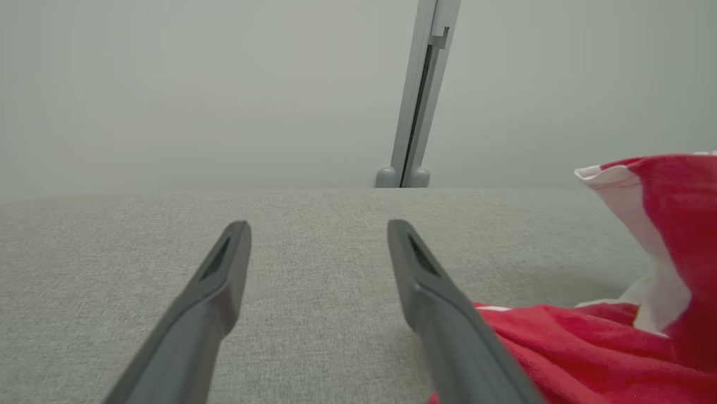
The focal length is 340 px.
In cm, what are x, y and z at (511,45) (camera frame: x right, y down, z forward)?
(27.0, -27.8, 63.6)

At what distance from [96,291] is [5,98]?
1.912ft

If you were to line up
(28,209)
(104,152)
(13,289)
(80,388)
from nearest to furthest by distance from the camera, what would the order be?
(80,388) → (13,289) → (28,209) → (104,152)

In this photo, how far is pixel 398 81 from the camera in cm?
64.0

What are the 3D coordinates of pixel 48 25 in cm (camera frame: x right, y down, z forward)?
(-48.3, -27.7, 48.4)

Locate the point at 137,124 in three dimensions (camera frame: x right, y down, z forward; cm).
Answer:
(-40.0, -14.2, 58.9)

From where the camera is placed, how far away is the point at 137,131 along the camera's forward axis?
1.956 ft

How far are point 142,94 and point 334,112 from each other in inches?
13.33

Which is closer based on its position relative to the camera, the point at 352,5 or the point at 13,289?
the point at 13,289

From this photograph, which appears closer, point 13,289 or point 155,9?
point 13,289

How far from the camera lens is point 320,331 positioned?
7.97 inches

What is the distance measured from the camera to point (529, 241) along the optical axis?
0.308 metres

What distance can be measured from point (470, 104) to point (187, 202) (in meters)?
0.555

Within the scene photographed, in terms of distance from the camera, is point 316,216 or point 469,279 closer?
point 469,279

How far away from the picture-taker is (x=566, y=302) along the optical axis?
24.4 centimetres

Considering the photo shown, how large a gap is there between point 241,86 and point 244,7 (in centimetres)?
12.4

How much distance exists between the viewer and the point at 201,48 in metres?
0.547

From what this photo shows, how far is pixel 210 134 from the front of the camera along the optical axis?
2.052ft

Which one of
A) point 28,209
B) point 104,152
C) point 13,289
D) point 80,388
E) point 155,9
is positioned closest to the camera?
point 80,388

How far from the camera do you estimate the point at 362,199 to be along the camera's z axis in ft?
1.184

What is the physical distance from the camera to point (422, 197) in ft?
1.223

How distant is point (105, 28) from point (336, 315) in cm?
59.3

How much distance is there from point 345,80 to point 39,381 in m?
0.575
